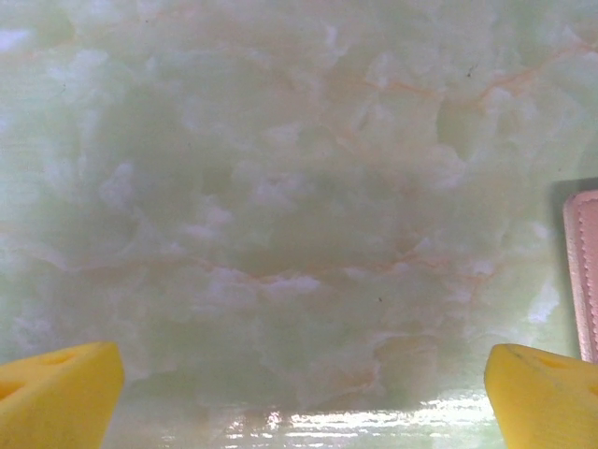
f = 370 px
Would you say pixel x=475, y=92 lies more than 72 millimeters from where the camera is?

yes

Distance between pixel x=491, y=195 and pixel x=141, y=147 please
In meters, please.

0.116

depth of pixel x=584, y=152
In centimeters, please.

12.3

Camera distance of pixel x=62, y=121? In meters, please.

0.117

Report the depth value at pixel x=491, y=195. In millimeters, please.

121

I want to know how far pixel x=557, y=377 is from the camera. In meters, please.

0.070

